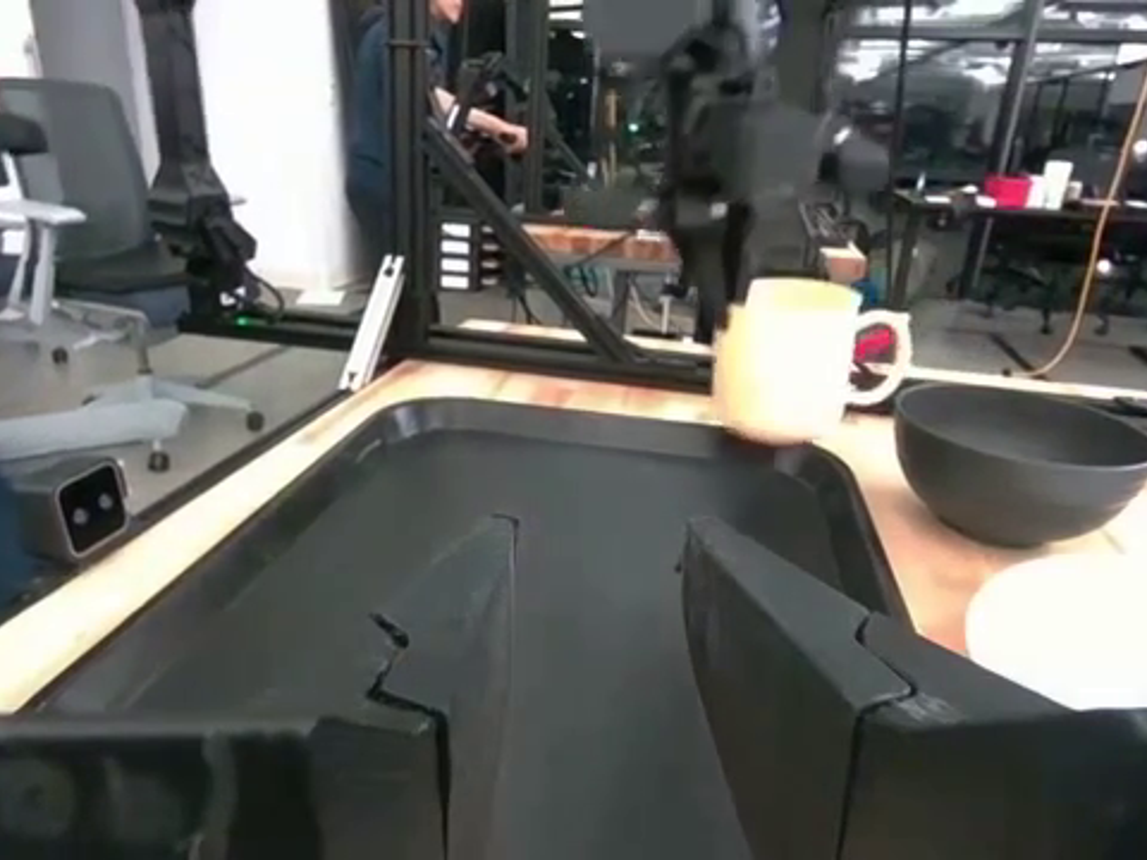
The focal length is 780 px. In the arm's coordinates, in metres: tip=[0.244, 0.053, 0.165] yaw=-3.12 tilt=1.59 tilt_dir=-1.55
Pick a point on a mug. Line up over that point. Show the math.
Mug: at (796, 359)
Spot straight below the gripper: below the picture
Gap right in the picture: about 0.152 m
Gap up in the picture: about 0.388 m
Picture right, in the arm's axes = (cos(yaw), sin(yaw)) = (cos(-3.12), sin(-3.12)) = (-1.000, -0.022)
Picture up, in the arm's axes = (-sin(yaw), cos(yaw)) = (0.022, -1.000)
Move = gap right * picture right + gap up * picture up = 0.152 * (-1.000, -0.022) + 0.388 * (0.022, -1.000) = (-0.143, -0.391) m
Goal = tip + move = (0.244, 0.053) + (-0.143, -0.391) = (0.101, -0.338) m
Length of the move = sqrt((-0.143)^2 + (-0.391)^2) = 0.416 m
Lined up to begin with (within 0.02 m)? 0.416 >= 0.02, so no
